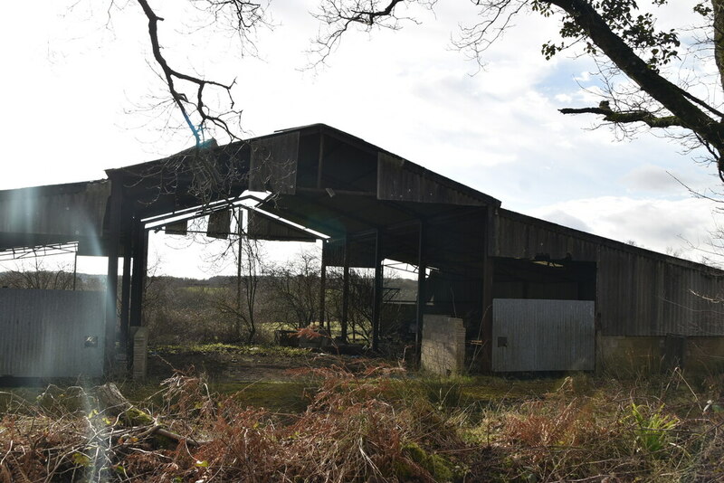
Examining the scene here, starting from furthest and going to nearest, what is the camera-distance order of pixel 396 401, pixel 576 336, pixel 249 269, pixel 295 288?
pixel 295 288 > pixel 249 269 > pixel 576 336 > pixel 396 401

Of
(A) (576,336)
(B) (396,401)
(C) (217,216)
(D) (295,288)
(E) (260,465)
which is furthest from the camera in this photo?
(D) (295,288)

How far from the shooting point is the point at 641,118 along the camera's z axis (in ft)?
33.6

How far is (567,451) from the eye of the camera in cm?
576

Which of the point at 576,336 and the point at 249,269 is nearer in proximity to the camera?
the point at 576,336

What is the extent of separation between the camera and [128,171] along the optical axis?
39.5ft

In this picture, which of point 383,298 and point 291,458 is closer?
point 291,458

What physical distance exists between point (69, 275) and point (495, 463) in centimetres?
2525

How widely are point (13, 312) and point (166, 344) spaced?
32.9 ft

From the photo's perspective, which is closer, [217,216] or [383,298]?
[217,216]

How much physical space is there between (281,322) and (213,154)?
1628 cm

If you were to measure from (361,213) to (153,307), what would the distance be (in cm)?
1033

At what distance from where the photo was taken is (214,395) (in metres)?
8.07

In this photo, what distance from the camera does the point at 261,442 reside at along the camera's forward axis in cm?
519

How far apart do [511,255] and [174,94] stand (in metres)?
8.56

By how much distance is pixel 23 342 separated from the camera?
38.7 ft

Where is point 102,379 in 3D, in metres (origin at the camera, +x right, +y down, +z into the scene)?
(-5.03, 2.68, 11.65)

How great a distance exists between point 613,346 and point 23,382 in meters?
13.4

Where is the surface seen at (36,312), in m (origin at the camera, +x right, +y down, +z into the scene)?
(-6.46, 1.41, 11.93)

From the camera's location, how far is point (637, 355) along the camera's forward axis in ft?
49.7

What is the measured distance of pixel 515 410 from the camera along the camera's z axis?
7312 millimetres

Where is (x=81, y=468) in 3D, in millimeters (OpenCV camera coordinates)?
(-2365, 1914, 5074)

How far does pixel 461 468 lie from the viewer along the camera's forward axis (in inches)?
226
